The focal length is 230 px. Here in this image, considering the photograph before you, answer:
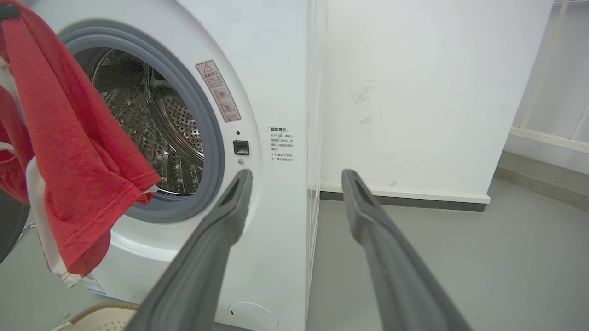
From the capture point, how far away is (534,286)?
1.977 ft

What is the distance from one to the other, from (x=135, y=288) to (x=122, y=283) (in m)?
0.035

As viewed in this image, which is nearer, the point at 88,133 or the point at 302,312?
the point at 88,133

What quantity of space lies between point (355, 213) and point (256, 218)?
0.290 meters

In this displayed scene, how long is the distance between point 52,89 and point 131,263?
0.420 metres

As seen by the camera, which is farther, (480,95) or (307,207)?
(480,95)

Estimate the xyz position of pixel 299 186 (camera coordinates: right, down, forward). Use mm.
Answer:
(9, 33, 319)

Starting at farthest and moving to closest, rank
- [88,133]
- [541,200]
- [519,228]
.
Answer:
[541,200], [519,228], [88,133]

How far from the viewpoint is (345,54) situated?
0.764 metres

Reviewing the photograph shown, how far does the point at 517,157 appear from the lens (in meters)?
1.209

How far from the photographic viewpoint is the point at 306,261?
0.386 metres

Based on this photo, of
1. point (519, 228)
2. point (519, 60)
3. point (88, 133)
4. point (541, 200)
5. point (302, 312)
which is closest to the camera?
point (88, 133)

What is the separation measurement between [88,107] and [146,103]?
0.570 metres

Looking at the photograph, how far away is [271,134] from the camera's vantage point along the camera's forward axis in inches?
11.45

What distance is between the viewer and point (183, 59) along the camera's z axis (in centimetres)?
28.9

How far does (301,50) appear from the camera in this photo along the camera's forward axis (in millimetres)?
244

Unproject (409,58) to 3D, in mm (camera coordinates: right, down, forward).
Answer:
(382, -342, 731)

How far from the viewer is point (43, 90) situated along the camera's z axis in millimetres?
196

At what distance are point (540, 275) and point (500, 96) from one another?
22.52 inches

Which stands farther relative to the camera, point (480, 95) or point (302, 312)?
point (480, 95)

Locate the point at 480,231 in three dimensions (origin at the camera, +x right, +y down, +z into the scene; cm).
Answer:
(69.3, 25.4, 81.2)

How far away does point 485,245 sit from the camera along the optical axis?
0.754 m

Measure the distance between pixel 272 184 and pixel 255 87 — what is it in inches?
5.26
